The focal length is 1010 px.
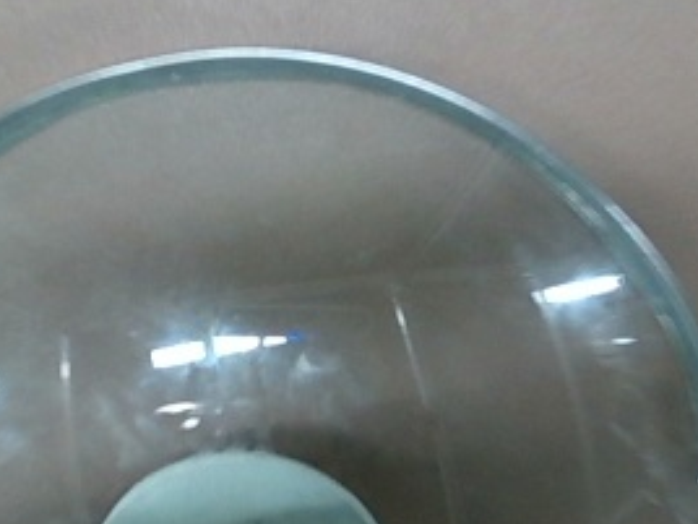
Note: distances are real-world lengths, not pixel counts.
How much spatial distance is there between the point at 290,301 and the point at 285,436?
0.111ft

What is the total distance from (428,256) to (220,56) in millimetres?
67

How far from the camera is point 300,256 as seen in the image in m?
0.239

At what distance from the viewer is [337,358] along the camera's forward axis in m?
0.243

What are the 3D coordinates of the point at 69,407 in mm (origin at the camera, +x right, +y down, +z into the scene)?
(-69, 36, 246)

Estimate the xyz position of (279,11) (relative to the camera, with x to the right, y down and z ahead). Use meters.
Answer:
(-0.016, -0.057, 0.231)

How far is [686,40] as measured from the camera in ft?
0.759

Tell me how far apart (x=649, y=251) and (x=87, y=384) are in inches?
5.44

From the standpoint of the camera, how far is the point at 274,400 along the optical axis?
0.803ft

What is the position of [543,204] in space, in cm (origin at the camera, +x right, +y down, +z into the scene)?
(4.5, -1.3, 23.7)

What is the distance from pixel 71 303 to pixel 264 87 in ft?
0.228

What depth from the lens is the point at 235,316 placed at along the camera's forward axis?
242 mm

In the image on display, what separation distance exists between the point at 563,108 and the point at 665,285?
48mm

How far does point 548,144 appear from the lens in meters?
0.235

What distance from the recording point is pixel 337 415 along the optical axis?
24.5cm

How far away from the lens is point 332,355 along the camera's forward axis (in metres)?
0.243

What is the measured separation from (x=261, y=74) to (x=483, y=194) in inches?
2.30

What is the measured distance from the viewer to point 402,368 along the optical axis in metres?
0.243
